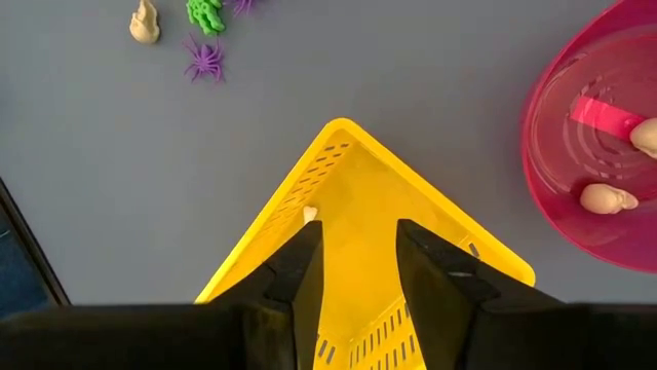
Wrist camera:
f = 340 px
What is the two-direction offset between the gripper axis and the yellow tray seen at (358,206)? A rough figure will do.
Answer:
Aligning the claw with the yellow tray seen at (358,206) in the end effector's frame takes 1 cm to the right and 3 cm down.
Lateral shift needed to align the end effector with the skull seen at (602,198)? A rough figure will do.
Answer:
Looks like 12 cm to the right.
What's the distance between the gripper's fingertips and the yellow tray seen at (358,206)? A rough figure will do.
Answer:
Something like 10 cm.
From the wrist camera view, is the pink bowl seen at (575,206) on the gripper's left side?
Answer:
No
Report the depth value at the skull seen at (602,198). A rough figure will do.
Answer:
The camera is 16 cm from the skull seen at (602,198).
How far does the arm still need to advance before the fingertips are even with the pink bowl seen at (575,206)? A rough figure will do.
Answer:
About 6 cm, forward only.
